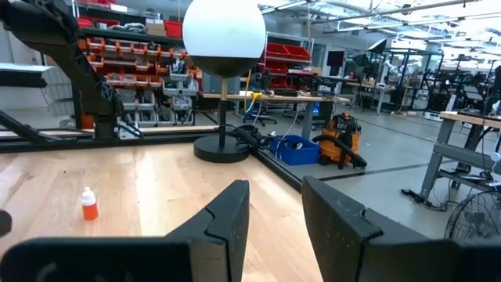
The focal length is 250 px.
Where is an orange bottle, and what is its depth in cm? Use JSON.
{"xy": [89, 203], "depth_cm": 38.0}
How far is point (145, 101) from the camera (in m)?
2.454
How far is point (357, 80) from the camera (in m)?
4.973
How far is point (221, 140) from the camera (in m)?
0.701
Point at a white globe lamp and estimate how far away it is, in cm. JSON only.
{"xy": [223, 23], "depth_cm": 54.7}
